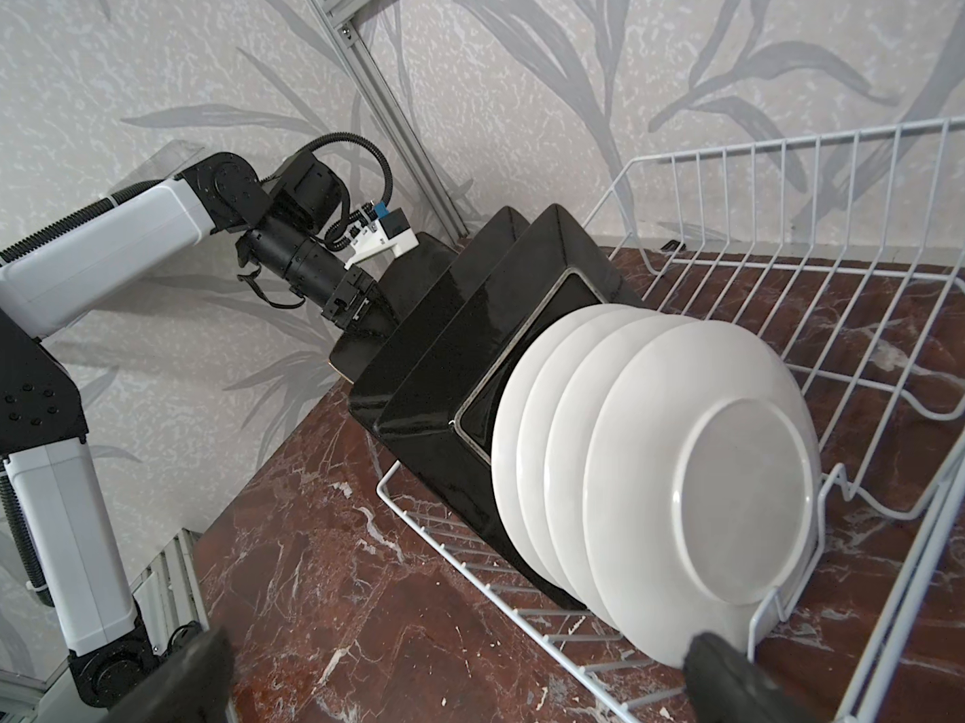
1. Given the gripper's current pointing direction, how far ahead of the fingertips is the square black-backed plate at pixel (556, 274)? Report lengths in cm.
Estimated 27 centimetres.
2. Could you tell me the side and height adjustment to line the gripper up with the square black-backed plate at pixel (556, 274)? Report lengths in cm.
Translate 8 centimetres to the right and 1 centimetre up.
